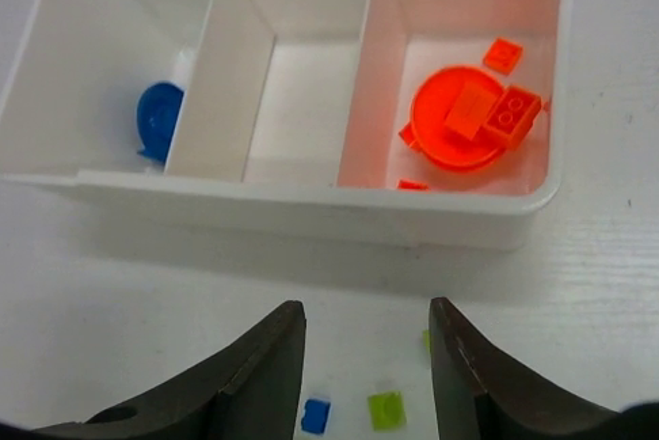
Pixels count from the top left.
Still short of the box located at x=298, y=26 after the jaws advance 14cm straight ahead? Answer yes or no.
yes
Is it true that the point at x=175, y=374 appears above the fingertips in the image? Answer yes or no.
no
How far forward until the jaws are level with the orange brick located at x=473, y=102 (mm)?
123mm
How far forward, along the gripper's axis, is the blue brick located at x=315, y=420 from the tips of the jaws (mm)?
21mm
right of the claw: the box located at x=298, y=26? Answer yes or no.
no
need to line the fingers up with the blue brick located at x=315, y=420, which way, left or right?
left
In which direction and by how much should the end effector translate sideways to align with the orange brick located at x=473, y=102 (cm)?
right: 4.6cm
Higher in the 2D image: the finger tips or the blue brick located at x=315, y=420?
the finger tips
